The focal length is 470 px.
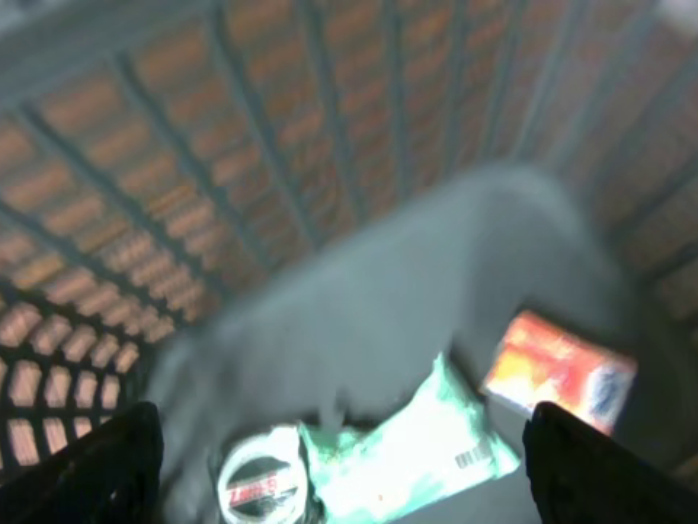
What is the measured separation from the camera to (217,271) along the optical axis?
29.7 centimetres

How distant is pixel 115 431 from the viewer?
0.080 metres

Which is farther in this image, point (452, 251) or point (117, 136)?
point (452, 251)

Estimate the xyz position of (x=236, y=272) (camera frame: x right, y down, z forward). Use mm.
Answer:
(-74, 7, 307)

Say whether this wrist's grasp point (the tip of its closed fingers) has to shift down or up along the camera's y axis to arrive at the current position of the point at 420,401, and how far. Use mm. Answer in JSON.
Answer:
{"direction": "down", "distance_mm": 49}

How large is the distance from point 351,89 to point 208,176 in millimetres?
79

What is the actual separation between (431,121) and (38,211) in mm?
204

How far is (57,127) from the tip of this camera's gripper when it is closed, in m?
0.150

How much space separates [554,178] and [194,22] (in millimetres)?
269

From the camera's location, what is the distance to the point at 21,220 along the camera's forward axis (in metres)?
0.192

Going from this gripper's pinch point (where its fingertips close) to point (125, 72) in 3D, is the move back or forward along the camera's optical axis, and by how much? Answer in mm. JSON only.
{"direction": "forward", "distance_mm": 68}

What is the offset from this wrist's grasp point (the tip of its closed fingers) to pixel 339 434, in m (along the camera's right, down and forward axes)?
(-0.003, 0.077, 0.209)

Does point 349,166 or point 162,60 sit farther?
point 349,166

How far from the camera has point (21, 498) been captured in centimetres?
6.1

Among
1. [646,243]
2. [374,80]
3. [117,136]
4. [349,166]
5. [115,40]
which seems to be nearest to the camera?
[115,40]

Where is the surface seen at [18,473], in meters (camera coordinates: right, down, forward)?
(-0.166, 0.106, 0.230)

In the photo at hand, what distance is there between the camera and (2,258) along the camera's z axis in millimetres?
203

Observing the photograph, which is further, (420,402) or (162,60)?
(420,402)

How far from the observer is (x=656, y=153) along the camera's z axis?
10.36 inches

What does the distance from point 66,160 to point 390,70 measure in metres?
0.146

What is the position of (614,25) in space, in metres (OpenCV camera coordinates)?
(0.130, -0.116, 0.233)

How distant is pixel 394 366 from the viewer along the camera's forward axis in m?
0.319

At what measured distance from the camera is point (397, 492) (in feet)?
0.901

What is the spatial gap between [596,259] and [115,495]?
32.3 centimetres

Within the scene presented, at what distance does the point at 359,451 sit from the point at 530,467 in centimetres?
20.1

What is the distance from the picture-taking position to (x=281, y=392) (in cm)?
32.2

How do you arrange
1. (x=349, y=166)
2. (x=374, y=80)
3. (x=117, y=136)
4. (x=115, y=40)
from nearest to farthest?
(x=115, y=40), (x=117, y=136), (x=374, y=80), (x=349, y=166)
